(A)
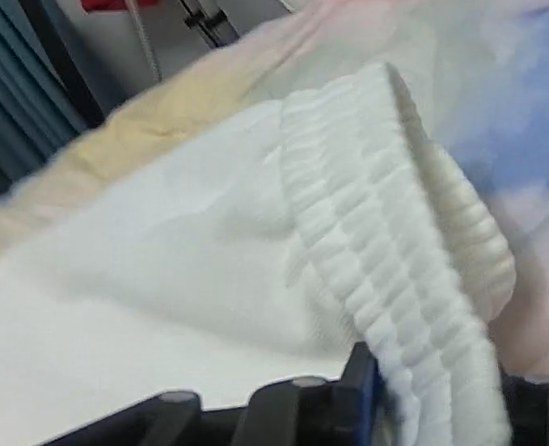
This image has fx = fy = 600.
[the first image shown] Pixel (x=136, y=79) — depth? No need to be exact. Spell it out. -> Six feet
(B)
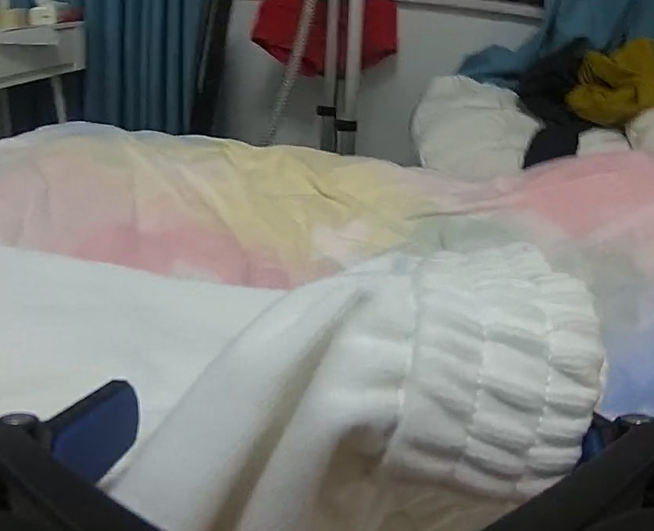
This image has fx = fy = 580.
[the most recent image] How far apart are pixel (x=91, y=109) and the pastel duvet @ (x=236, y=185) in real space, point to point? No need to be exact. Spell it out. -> Six feet
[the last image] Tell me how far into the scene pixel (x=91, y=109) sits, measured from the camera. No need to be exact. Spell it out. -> Seven feet
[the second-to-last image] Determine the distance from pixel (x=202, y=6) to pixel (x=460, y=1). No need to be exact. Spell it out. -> Four feet
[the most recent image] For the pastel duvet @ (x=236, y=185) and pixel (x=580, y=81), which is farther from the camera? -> Pixel (x=580, y=81)
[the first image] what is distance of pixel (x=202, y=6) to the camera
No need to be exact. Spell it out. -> Four feet
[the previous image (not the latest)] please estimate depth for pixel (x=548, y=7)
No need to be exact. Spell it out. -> One foot
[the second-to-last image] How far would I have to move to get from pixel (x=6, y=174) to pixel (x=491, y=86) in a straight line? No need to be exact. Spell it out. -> Seven feet
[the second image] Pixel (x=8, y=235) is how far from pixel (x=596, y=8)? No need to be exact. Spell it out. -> Five feet
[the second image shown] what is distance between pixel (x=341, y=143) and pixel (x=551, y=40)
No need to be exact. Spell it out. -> Two feet
